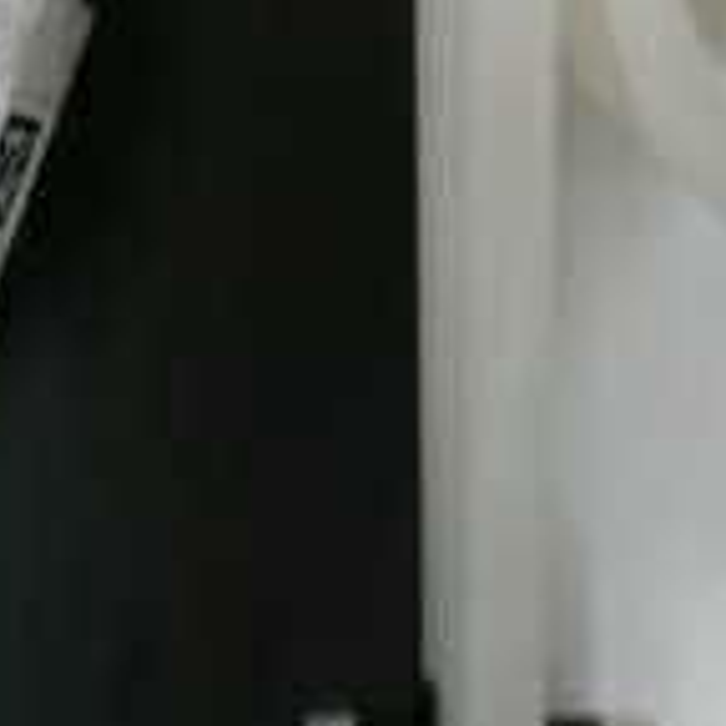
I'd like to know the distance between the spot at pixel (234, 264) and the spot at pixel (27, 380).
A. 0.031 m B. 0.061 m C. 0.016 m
B
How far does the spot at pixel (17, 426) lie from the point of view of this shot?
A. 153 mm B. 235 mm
B
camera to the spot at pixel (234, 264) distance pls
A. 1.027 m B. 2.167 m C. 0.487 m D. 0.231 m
D
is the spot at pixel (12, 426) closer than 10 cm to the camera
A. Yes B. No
B
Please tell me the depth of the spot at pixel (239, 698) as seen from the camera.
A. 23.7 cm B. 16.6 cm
A
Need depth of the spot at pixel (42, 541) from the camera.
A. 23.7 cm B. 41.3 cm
A
